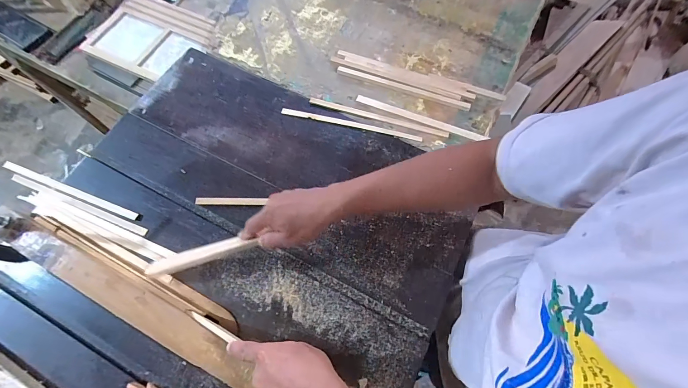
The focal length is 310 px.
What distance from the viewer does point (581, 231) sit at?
0.269 metres

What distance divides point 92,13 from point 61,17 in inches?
2.99

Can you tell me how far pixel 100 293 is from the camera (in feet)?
1.657

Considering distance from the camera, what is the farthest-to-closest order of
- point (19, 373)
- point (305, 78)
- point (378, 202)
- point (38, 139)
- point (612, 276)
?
point (38, 139)
point (305, 78)
point (19, 373)
point (378, 202)
point (612, 276)

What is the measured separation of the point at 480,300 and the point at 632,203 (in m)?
0.288

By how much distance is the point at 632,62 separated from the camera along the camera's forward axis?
5.715 ft

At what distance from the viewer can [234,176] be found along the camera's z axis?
632 mm

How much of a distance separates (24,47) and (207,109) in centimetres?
66.9

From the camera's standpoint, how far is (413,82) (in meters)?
0.717

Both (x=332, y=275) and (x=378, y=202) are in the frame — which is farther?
(x=332, y=275)

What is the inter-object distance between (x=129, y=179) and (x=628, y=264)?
0.760 metres

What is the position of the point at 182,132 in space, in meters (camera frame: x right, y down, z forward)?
(-0.346, -0.131, 0.670)

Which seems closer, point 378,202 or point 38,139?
point 378,202

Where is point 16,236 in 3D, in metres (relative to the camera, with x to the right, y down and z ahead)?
(-0.567, 0.074, 0.542)

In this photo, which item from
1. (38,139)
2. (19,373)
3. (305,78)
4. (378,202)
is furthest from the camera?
(38,139)

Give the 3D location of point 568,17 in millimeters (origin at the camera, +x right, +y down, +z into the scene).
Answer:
(1157, -907, 1610)

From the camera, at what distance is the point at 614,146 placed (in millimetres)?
255

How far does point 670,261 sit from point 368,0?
0.874 m

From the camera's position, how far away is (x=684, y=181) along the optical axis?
0.197 m

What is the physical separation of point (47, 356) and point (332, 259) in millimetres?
483

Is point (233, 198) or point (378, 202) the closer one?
point (378, 202)

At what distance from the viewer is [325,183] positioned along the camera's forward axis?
0.628 metres

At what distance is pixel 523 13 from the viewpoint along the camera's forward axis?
0.819 metres
